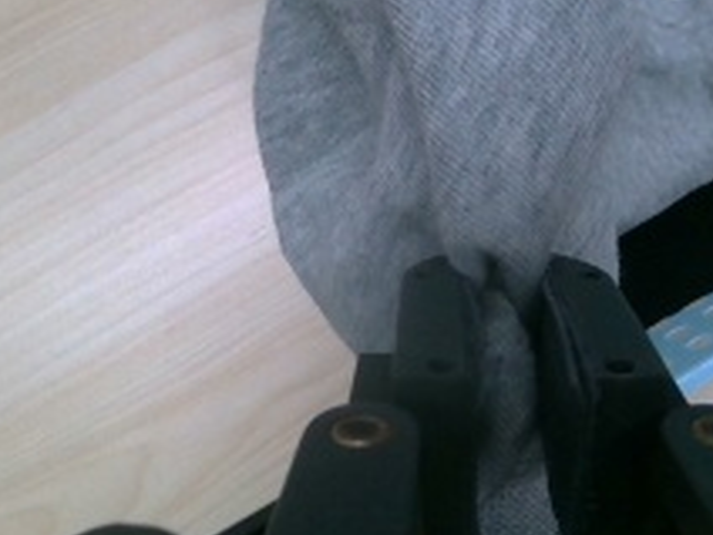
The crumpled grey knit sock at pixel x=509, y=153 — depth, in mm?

100

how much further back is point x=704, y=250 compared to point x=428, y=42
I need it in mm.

151

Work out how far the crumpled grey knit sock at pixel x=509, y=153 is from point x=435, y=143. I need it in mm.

11

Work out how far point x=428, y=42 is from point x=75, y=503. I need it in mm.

255

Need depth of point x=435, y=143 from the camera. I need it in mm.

99

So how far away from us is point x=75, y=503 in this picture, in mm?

289

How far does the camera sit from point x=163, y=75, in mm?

280

